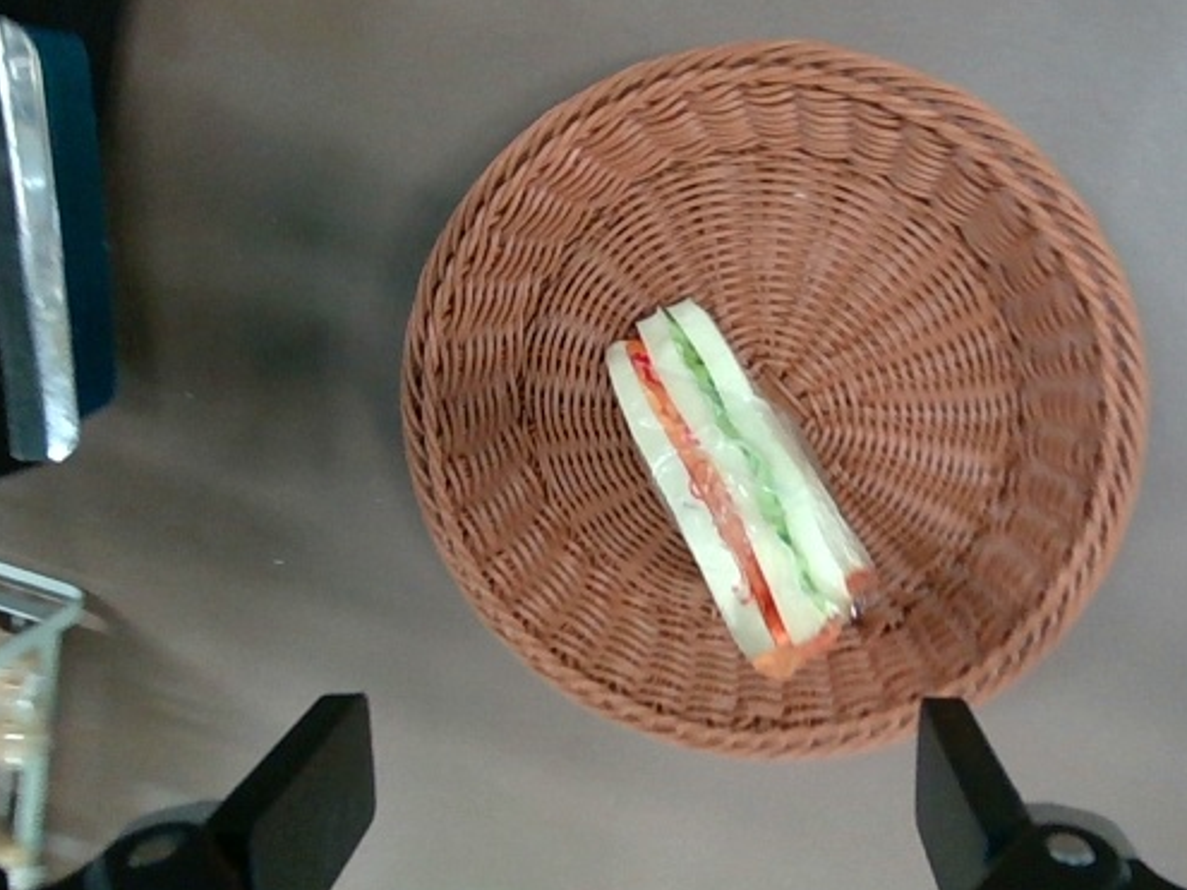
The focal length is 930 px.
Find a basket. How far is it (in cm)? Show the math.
Position in the image: (955, 231)
Endpoints: (409, 452), (1143, 347)
Size in pixels = √((1143 − 409)² + (452 − 347)²) = 741 px
Real size ≈ 28.9 cm
Distance = focal length × real size ÷ size in pixels = 930 × 28.9 ÷ 741 = 36.3 cm
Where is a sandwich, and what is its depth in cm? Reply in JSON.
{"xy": [739, 492], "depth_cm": 33.4}
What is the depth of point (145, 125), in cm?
41.4
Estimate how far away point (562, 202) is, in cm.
37.6
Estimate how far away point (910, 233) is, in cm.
38.1
